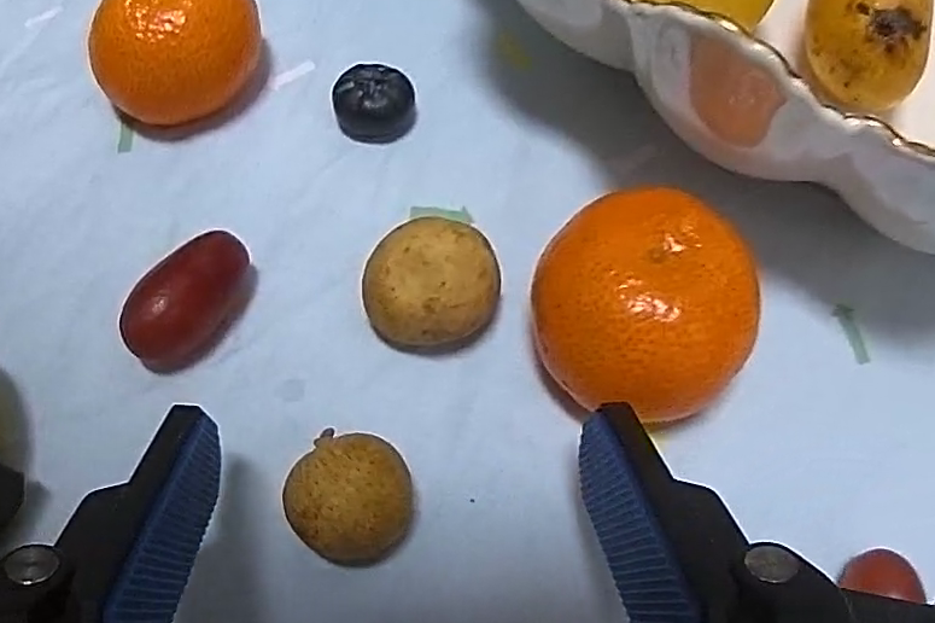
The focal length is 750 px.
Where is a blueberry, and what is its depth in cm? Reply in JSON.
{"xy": [373, 102], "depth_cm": 18.4}
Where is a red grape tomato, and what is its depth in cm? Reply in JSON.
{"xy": [182, 297], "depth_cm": 14.6}
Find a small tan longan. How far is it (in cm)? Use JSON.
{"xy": [349, 496], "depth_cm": 11.8}
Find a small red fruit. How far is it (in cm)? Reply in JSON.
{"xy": [880, 572], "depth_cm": 10.6}
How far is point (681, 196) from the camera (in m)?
0.14
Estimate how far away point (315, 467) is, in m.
0.12
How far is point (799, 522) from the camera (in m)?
0.12
